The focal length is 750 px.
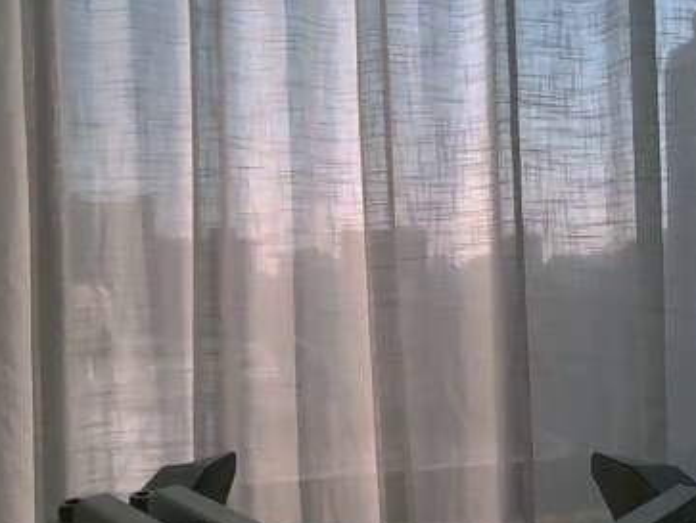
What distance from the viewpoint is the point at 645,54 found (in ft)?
3.03

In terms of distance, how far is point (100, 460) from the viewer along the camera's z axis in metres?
0.85

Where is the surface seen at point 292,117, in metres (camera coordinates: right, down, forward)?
(-0.064, -0.169, 0.896)

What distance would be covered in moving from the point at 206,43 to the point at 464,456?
57.1 cm

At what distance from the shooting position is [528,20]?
3.046 ft

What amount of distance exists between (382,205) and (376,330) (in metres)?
0.14

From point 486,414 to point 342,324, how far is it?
202 mm

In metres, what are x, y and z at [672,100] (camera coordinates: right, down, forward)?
(0.405, -0.201, 0.923)

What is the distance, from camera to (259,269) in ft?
2.89

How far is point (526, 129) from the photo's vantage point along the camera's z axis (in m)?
0.91

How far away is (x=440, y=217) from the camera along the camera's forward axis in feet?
2.90

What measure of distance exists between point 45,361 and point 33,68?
0.33 meters

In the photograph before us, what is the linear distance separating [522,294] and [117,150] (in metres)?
0.49

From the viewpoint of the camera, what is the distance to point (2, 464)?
0.85 meters

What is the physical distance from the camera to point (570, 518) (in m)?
0.86

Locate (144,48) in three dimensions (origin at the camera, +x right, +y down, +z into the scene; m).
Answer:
(-0.233, -0.244, 0.880)

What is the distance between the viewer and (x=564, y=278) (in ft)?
2.92

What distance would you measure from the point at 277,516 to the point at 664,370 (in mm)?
498
